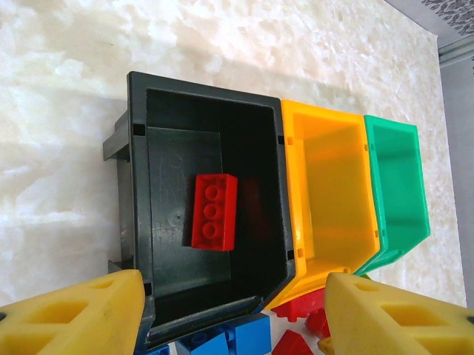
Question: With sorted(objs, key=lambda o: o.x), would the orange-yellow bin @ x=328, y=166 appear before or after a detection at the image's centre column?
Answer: after

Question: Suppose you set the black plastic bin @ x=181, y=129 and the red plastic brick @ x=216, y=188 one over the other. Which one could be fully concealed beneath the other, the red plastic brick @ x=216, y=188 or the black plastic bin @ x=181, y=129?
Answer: the red plastic brick

